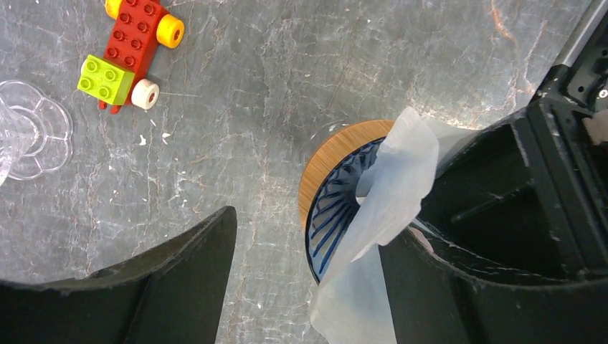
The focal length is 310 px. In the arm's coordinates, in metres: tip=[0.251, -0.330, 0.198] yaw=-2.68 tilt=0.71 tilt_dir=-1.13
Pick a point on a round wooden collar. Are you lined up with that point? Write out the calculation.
Round wooden collar: at (368, 130)
Spot straight below the gripper: (304, 191)
Offset right in the image ≈ 0.038 m
Offset up in the image ≈ 0.037 m
Image right, in the arm's axes = (cos(yaw), sin(yaw)) = (cos(-2.68), sin(-2.68)) = (-0.895, -0.445)
Image up, in the arm's axes = (-sin(yaw), cos(yaw)) = (0.445, -0.895)
Move = offset right · image right + offset up · image up = 0.038 · (-0.895, -0.445) + 0.037 · (0.445, -0.895) = (-0.018, -0.050) m
New position = tip + move = (0.251, -0.330) + (-0.018, -0.050) = (0.233, -0.380) m
Distance to move = √((-0.018)² + (-0.050)²) = 0.053 m
Lined up (within 0.02 m)? 0.053 ≥ 0.02, so no
